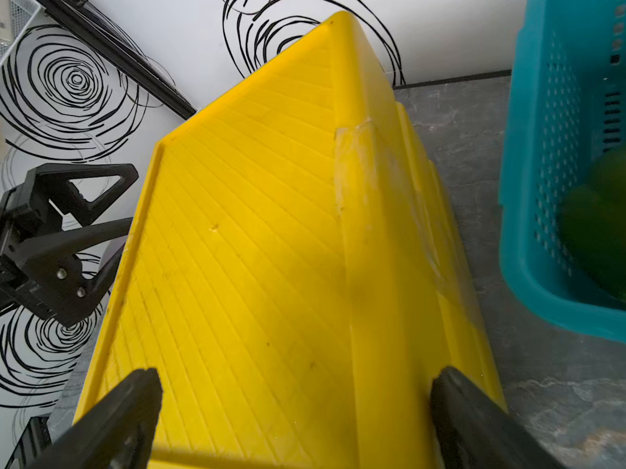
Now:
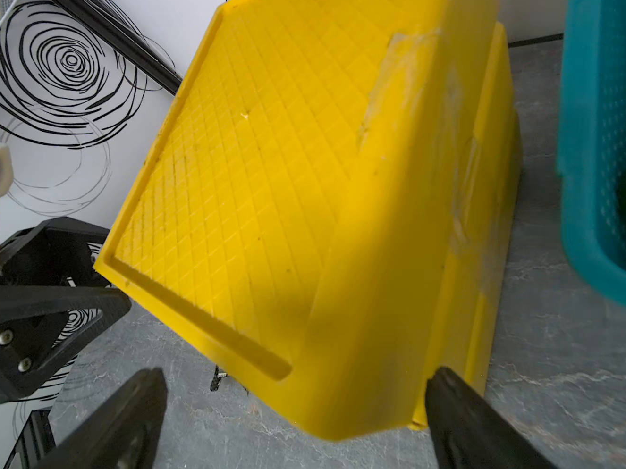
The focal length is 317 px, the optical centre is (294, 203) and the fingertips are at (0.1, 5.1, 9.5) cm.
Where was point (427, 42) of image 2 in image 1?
[364, 129]
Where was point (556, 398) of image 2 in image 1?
[509, 403]
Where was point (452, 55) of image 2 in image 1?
[383, 133]
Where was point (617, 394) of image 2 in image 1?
[561, 399]
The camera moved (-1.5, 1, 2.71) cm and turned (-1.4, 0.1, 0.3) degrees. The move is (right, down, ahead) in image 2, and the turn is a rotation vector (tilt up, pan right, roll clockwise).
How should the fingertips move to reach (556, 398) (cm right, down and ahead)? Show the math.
Same point in image 1: (509, 403)
Lens distortion: small
Without the rotation = (509, 403) rotated by (1.4, -0.1, -0.3) degrees = (506, 391)
Disparity in x = 506 - 556 = -50 px
Pixels from centre = 506 - 294 = 212 px
Depth = (focal length * move right - pixels from centre * move ahead) / disparity = (317 * (-1.5) - 212 * 2.71) / (-50) = (-475.5 - 574.52) / (-50) = -1050.02 / (-50) = 21.0 cm
Right of the camera: about 17.4 cm
Down from the camera: about 12.1 cm
Offset = (right, down, depth) - fingertips = (17.4, 12.1, 21.0) - (0.1, 5.1, 9.5) = (17.3, 7.0, 11.5) cm
Between the fingers? no
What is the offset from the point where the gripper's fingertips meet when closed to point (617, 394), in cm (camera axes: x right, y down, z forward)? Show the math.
Same point in image 1: (561, 399)
Lens distortion: small
Without the rotation = (561, 399) rotated by (1.4, -0.1, -0.3) degrees = (557, 387)
Disparity in x = 557 - 617 = -60 px
Pixels from centre = 557 - 294 = 263 px
Depth = (focal length * move right - pixels from centre * move ahead) / disparity = (317 * (-1.5) - 263 * 2.71) / (-60) = (-475.5 - 712.73) / (-60) = -1188.23 / (-60) = 19.8 cm
Right of the camera: about 20.3 cm
Down from the camera: about 11.2 cm
Offset = (right, down, depth) - fingertips = (20.3, 11.2, 19.8) - (0.1, 5.1, 9.5) = (20.2, 6.1, 10.3) cm
Between the fingers? no
